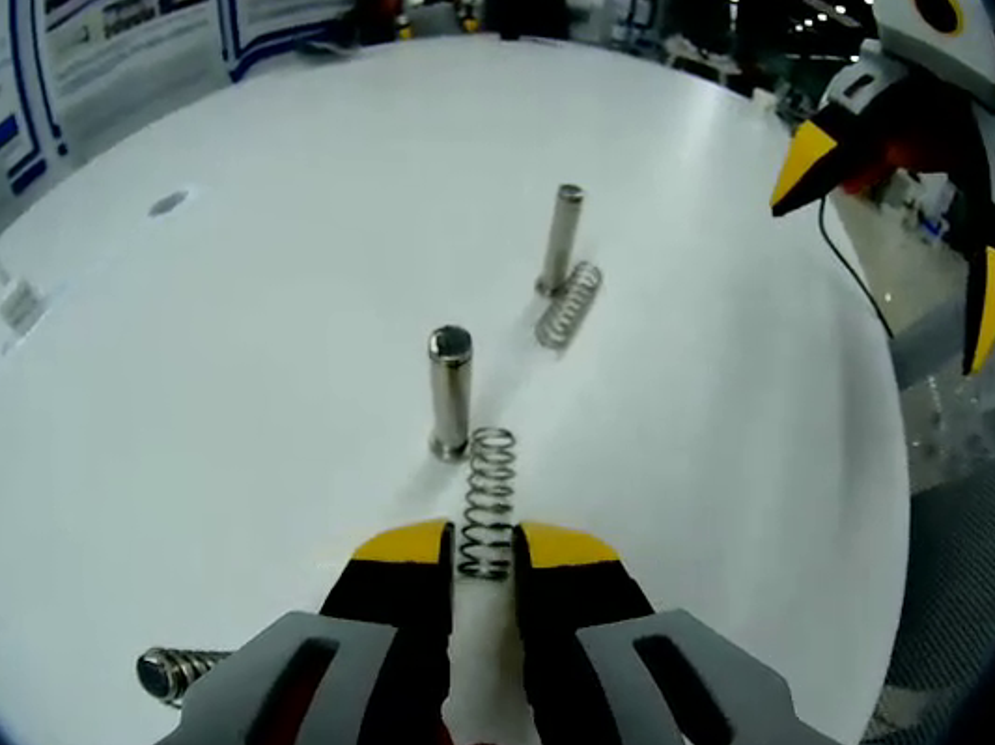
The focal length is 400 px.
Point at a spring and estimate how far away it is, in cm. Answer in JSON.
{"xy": [484, 548], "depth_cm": 11.6}
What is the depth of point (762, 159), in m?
0.431
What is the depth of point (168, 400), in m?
0.143
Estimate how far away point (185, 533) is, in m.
0.106
